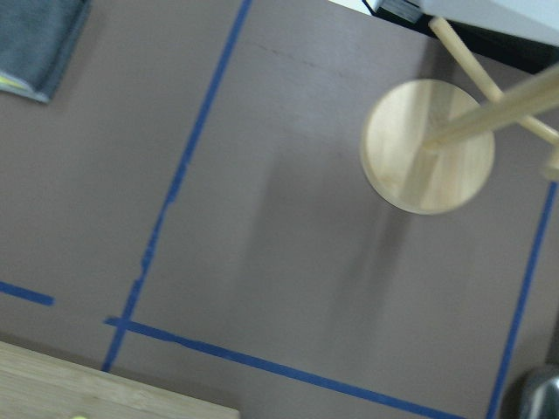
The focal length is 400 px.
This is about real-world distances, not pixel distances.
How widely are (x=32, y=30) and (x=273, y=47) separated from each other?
24.4cm

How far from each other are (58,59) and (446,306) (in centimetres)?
48.1

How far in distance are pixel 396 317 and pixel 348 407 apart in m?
0.105

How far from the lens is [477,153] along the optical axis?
439 mm

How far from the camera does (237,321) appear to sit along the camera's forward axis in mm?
411

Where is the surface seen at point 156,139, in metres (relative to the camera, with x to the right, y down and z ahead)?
(-0.128, -0.071, 0.418)

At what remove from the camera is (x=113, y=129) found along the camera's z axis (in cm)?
41.5

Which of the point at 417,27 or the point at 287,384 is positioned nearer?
the point at 287,384

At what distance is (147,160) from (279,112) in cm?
14.7

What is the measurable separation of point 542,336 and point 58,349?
1.666 ft

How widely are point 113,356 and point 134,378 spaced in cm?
3.0

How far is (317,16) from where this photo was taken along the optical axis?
444 mm

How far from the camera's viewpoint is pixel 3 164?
0.402 m

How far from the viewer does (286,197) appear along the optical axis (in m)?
0.426

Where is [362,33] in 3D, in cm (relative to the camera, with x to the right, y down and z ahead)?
(9.0, -19.4, 44.8)

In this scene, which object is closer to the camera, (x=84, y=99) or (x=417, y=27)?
(x=84, y=99)

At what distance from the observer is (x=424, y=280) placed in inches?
17.09

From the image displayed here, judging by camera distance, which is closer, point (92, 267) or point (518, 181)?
point (92, 267)

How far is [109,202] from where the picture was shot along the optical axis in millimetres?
409

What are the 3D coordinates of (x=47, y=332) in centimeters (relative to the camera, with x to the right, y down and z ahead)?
(-22.8, 12.2, 39.5)

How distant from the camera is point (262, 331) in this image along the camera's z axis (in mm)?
413
